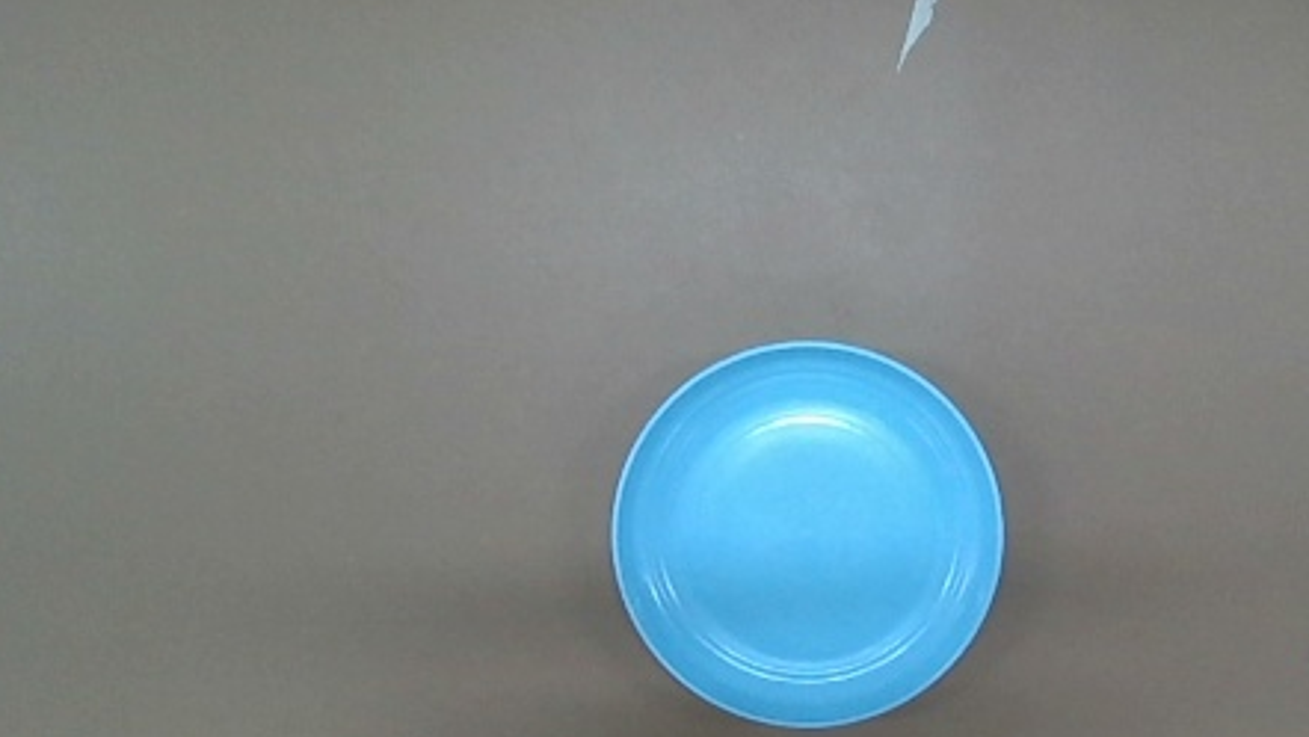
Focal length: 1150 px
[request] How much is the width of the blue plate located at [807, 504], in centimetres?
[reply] 19.6 cm
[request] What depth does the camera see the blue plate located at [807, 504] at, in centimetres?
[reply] 59.8 cm
